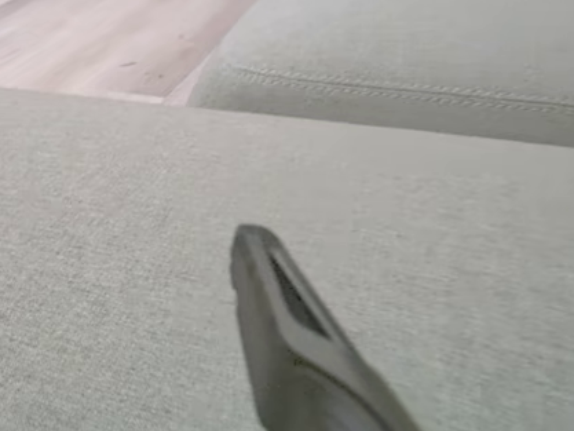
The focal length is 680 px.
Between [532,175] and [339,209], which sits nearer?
[339,209]

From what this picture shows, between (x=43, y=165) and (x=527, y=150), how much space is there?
0.734 feet

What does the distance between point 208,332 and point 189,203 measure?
78mm

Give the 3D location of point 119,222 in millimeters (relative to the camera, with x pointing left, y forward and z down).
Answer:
(64, 261, 3)

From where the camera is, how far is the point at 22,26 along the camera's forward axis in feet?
5.39

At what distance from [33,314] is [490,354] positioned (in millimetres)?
137

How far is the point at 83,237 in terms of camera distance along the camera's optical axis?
25.1 cm

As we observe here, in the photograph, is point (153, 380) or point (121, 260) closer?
point (153, 380)

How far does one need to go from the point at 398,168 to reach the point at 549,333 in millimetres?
111

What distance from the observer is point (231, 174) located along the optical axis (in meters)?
0.30

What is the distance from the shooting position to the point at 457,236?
271mm

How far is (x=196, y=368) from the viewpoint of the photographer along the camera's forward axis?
0.660 feet

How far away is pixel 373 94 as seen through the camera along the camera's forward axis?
0.52 metres

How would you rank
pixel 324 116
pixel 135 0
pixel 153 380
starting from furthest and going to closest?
pixel 135 0 → pixel 324 116 → pixel 153 380

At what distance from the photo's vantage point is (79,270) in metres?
0.23

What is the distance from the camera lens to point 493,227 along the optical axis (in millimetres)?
279

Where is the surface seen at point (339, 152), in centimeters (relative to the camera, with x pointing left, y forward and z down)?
(-2.3, 33.4, -2.9)

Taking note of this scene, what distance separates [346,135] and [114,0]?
5.380ft

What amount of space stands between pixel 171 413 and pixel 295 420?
110 millimetres

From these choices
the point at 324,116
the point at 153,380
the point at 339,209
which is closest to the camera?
the point at 153,380

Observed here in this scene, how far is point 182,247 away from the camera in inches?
9.85

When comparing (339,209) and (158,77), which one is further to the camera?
(158,77)

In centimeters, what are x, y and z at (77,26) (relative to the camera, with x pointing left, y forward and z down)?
(51.5, 164.2, -48.0)
